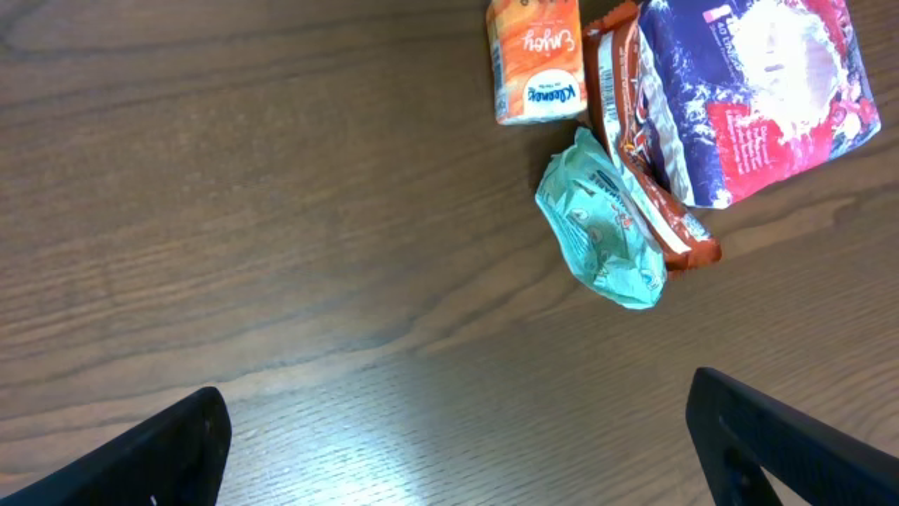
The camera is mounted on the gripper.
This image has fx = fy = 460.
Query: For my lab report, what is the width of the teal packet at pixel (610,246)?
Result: Approx. 5 centimetres.
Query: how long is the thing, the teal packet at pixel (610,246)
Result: Approx. 11 centimetres.
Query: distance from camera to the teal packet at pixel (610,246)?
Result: Approx. 28 centimetres.
